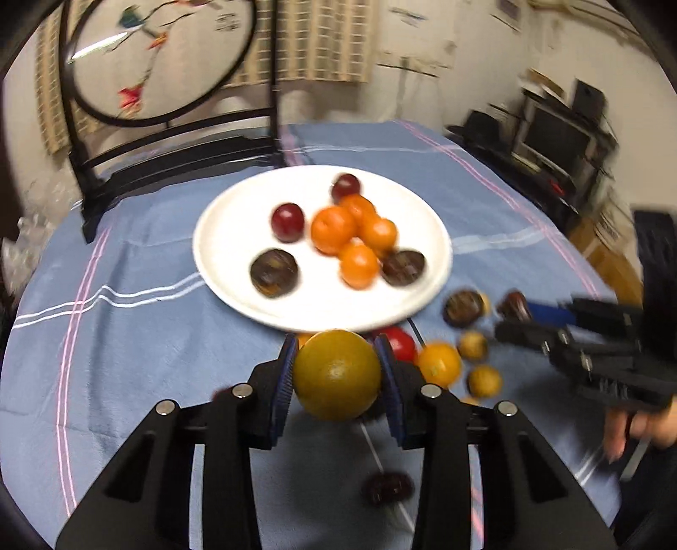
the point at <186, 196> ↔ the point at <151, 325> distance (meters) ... 0.23
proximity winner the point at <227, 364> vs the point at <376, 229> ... point at <227, 364>
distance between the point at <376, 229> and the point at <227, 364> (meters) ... 0.17
